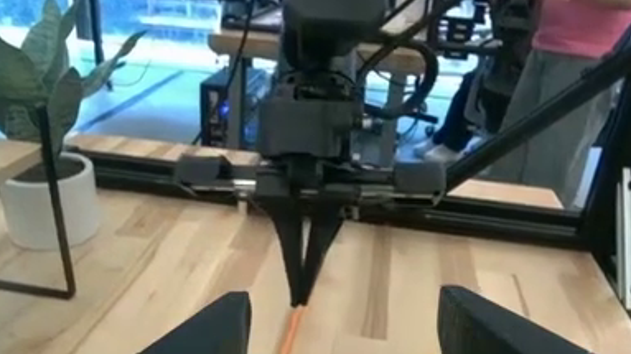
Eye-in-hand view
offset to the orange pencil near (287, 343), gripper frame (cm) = 1.6 left, 19.7 down, 29.1 forward
